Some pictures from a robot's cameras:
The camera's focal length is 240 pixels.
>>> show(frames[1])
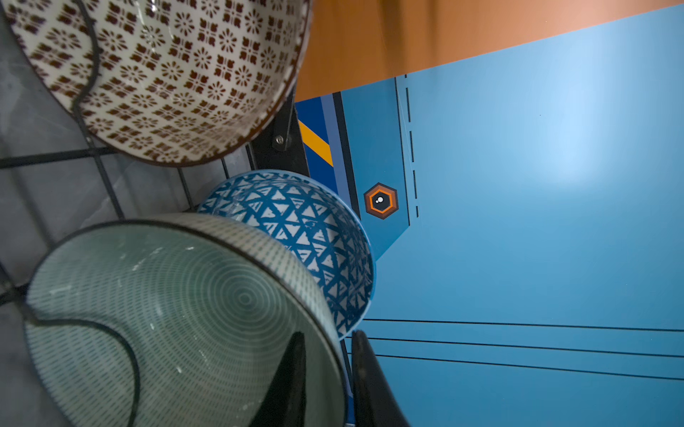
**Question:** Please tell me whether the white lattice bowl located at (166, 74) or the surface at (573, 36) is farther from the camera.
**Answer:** the surface at (573, 36)

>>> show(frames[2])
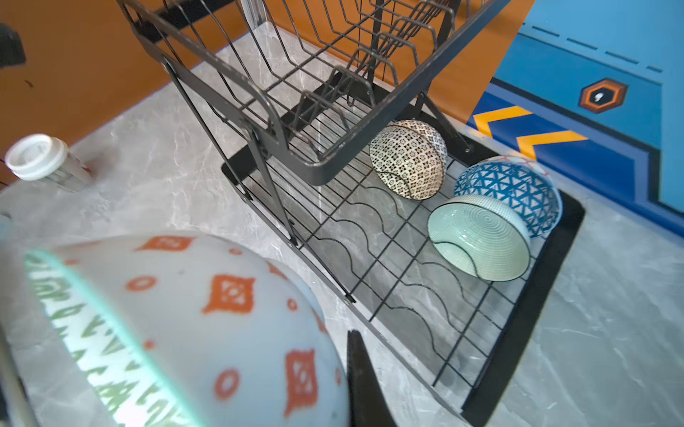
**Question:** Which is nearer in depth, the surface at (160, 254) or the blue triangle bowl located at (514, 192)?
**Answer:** the surface at (160, 254)

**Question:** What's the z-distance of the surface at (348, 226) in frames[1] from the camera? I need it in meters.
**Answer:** 0.150 m

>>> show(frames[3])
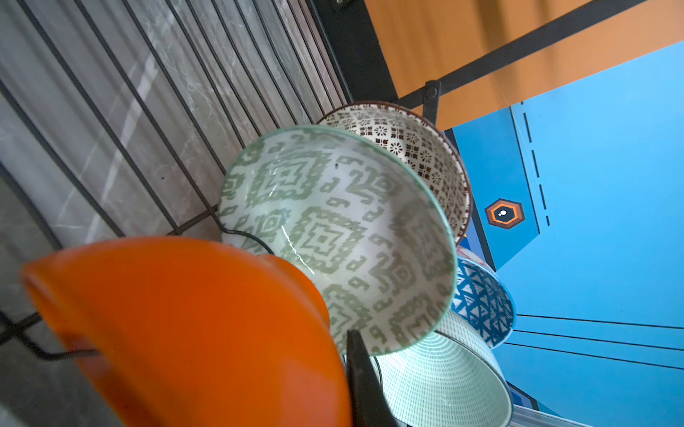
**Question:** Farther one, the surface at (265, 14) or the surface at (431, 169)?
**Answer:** the surface at (265, 14)

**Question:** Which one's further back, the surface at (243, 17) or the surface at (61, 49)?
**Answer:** the surface at (243, 17)

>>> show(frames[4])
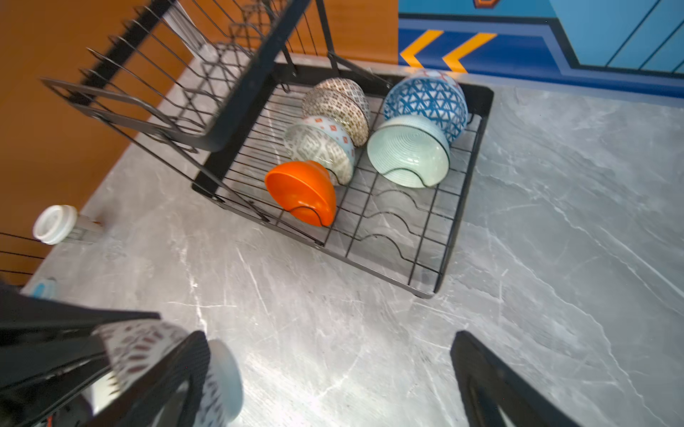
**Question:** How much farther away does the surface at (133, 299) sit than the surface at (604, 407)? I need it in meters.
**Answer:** 0.189 m

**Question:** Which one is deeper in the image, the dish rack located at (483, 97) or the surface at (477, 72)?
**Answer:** the surface at (477, 72)

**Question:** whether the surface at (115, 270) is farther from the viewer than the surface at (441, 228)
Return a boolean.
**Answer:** true

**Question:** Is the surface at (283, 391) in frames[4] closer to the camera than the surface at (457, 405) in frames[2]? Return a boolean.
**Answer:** false

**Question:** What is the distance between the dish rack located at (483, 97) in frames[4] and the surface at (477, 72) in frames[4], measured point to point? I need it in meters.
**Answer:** 0.153 m

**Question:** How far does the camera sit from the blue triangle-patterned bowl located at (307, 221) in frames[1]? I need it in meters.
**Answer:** 0.186 m

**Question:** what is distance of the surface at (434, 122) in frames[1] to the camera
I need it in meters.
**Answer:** 0.273 m

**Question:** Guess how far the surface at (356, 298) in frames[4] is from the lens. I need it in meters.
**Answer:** 0.343 m

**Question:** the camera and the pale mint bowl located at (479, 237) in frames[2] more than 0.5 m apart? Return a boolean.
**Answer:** false

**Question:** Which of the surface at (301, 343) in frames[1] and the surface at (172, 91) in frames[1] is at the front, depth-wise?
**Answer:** the surface at (301, 343) in frames[1]

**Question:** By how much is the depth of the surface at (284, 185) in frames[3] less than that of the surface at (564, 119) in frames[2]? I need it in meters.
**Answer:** 0.231 m

